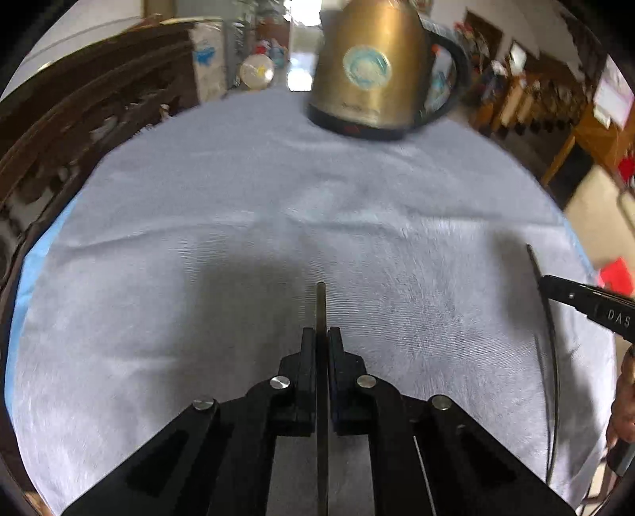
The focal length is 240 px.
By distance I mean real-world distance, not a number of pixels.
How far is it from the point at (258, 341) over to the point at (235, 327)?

1.7 cm

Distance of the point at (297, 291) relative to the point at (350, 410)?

10.2 cm

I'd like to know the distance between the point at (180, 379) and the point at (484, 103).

342.3 cm

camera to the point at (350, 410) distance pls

6.8 cm

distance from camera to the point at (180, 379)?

12.2 cm

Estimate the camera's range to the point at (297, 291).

16.2 cm

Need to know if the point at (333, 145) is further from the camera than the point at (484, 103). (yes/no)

No

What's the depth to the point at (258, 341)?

14.2 cm

